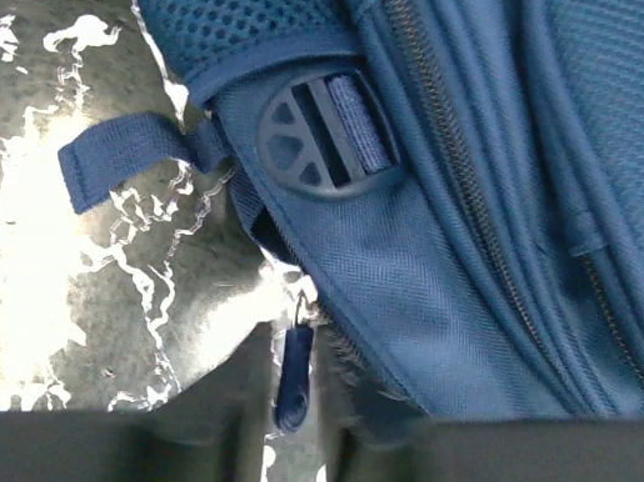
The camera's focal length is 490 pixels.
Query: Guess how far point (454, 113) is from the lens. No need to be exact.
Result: It's about 125mm away.
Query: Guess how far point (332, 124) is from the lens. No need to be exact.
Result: It's about 128mm away.
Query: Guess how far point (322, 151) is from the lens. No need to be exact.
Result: It's about 128mm away.
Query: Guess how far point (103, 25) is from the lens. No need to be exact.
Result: It's about 165mm away.
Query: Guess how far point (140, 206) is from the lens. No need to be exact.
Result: It's about 181mm away.
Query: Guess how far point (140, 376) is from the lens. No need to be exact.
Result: It's about 194mm away.
